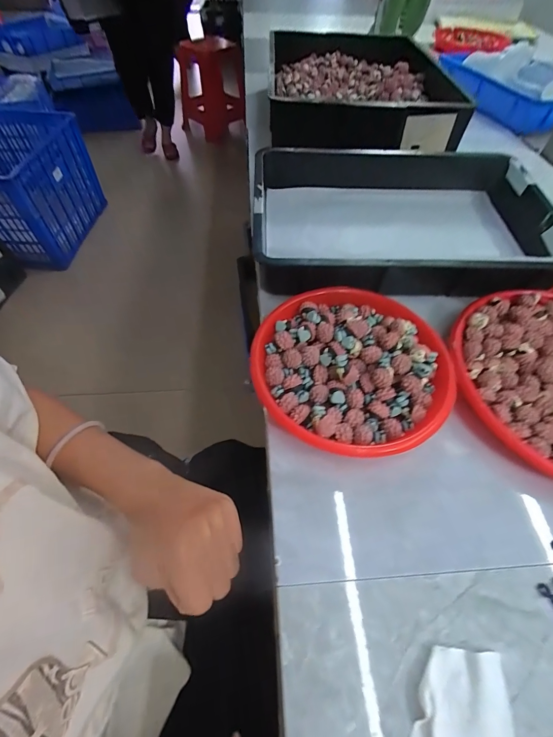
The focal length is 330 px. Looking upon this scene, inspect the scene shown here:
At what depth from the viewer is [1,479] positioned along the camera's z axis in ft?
0.653

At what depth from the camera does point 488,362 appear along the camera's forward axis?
1.130 feet

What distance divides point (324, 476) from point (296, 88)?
0.743m

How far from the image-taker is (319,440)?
11.18 inches

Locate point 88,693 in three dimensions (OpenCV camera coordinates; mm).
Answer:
(-139, 240, 243)

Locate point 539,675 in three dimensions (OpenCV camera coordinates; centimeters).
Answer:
(17.6, 20.6, 22.1)

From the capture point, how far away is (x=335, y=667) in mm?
221

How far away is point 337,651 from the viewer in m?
0.225

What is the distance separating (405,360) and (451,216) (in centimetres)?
32.5

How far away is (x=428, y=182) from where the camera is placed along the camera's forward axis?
1.752 ft

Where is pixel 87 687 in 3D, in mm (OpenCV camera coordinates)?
(-140, 235, 243)

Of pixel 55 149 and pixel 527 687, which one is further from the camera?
pixel 55 149

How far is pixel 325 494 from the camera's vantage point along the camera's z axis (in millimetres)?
284

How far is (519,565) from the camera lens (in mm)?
257

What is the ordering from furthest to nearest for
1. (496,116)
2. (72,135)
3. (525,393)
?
(72,135) > (496,116) > (525,393)

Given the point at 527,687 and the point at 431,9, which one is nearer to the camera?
the point at 527,687

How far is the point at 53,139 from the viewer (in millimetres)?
1616

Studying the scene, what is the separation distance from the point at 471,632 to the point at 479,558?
5.0 cm

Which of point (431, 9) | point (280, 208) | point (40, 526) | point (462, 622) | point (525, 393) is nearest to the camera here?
point (40, 526)

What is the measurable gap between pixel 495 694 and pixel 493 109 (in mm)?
1026

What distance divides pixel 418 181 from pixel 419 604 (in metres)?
0.571

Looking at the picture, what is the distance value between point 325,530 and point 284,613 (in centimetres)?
6.4

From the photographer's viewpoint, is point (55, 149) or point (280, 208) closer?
point (280, 208)
